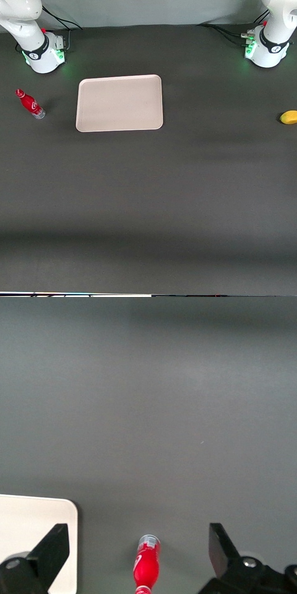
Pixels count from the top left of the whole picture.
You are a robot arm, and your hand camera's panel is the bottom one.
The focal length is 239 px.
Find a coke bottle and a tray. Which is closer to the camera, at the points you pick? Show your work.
Coke bottle: pixel (147, 564), depth ~ 46.7 cm
Tray: pixel (6, 536), depth ~ 59.2 cm
Compare the depths: 46.7 < 59.2
Answer: coke bottle
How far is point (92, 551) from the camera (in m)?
0.590
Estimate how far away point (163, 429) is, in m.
0.555
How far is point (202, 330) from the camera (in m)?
0.523
